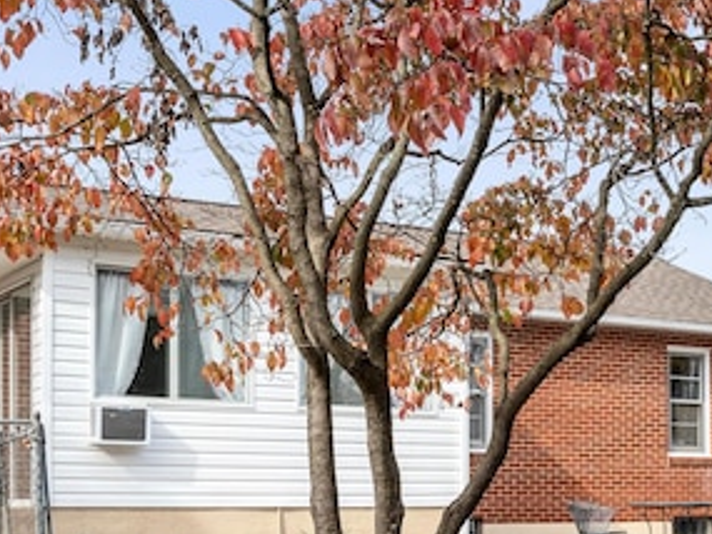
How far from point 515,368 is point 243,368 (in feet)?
31.6

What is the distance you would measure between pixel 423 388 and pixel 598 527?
1010 centimetres

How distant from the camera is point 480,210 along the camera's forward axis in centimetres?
761

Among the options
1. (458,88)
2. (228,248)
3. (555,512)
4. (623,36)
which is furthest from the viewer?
(555,512)

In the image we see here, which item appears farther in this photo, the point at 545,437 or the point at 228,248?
the point at 545,437

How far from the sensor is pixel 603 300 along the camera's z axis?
5.94 meters

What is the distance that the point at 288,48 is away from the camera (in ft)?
21.2

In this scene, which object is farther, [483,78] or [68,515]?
[68,515]

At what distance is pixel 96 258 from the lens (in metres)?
14.1

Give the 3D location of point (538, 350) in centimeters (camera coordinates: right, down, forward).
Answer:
(227, 104, 1809)

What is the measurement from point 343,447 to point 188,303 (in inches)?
90.2

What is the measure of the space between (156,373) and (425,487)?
334 centimetres

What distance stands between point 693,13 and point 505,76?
93.0 inches

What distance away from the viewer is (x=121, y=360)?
46.5 ft

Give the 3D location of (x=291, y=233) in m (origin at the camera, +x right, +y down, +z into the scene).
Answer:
(-0.27, -0.14, 6.16)

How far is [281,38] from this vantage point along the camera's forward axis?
22.6 ft

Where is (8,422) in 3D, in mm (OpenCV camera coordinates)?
(-2950, 1337, 12723)

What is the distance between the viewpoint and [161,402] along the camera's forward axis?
14.4 metres

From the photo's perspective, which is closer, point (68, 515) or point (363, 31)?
point (363, 31)

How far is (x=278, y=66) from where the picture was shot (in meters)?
6.90

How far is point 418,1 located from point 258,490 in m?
9.94

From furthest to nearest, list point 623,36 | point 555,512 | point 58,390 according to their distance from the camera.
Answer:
point 555,512, point 58,390, point 623,36

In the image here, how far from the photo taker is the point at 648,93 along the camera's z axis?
249 inches
